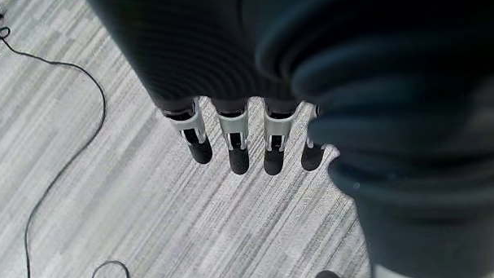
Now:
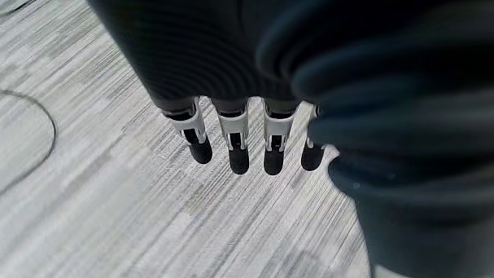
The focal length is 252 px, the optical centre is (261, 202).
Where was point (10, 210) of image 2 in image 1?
[78, 180]
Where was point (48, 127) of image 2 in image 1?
[97, 95]
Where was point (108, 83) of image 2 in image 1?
hidden
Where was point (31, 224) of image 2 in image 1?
[98, 192]
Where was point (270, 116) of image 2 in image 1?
on the gripper
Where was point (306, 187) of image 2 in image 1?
hidden
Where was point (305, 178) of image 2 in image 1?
hidden
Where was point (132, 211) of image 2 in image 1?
[184, 174]
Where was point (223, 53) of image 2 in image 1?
on the gripper
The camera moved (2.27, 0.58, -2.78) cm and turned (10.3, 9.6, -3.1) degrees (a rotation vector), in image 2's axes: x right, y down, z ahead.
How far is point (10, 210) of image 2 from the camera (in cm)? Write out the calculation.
Same point in image 1: (78, 180)
Lens distortion: small
Corrected for the turn = (78, 180) rotated by (-10.3, -9.6, 3.1) degrees = (5, 213)
Parallax in x = 5 − 10 = -5 px, too small to triangulate
Estimated depth ≈ 58.6 cm
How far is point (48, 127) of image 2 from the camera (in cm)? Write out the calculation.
Same point in image 1: (97, 95)
Lens distortion: small
Corrected for the turn = (97, 95) rotated by (-10.3, -9.6, 3.1) degrees = (48, 125)
Parallax in y = 125 − 127 = -2 px, too small to triangulate
Estimated depth ≈ 67.1 cm
